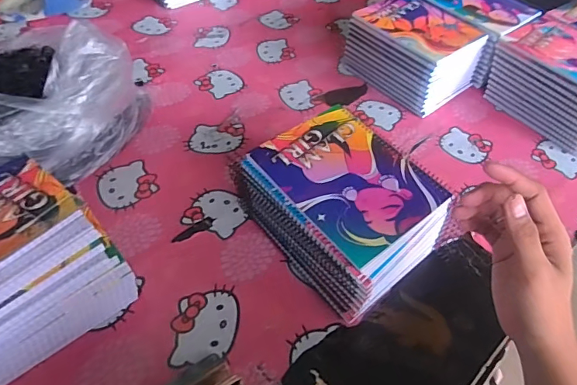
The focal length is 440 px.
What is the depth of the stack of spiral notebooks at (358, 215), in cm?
53.6
